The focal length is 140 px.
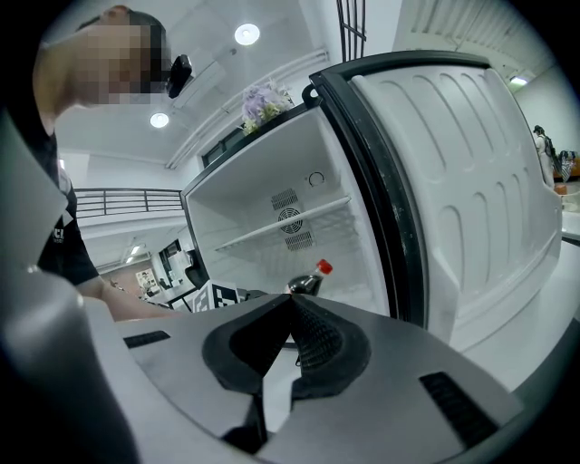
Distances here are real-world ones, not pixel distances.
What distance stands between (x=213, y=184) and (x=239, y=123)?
14.458 ft

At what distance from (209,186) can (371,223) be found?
0.36m

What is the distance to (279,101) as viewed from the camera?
17.6 centimetres

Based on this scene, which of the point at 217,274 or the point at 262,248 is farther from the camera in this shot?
the point at 262,248

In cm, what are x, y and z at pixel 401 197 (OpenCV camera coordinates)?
(11.6, -3.3, 12.1)

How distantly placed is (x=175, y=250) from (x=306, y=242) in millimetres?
6022

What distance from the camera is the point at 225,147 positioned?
369.8cm

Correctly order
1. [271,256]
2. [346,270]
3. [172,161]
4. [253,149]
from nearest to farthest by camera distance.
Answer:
[253,149] → [346,270] → [271,256] → [172,161]

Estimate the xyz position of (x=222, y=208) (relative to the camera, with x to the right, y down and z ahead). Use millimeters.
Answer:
(-224, -64, 415)

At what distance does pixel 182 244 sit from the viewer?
4.28 metres

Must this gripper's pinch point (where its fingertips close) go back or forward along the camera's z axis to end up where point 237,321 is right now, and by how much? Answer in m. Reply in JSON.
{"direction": "back", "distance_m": 0.044}

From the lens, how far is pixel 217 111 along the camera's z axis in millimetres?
2771

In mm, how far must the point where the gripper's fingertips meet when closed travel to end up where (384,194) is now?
143

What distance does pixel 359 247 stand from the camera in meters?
0.39

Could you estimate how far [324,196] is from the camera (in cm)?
40.0

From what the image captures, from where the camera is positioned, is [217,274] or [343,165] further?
[217,274]

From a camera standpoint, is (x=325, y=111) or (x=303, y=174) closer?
(x=325, y=111)

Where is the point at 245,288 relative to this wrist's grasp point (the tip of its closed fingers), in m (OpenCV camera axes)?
(-0.142, 0.141, 0.302)

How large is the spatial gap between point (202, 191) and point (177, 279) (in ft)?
20.53

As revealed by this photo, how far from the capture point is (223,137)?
3532 mm

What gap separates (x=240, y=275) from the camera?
0.41 meters

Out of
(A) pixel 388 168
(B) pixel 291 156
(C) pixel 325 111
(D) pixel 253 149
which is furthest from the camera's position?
(B) pixel 291 156

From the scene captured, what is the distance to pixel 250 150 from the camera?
0.803 ft

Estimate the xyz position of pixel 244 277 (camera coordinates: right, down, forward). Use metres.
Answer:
(-0.154, 0.160, 0.419)

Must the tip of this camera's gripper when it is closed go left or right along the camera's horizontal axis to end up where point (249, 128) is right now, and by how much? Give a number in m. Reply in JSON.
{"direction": "left", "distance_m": 0.072}

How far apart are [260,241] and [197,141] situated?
4911 millimetres

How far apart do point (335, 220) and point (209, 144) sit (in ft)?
16.11
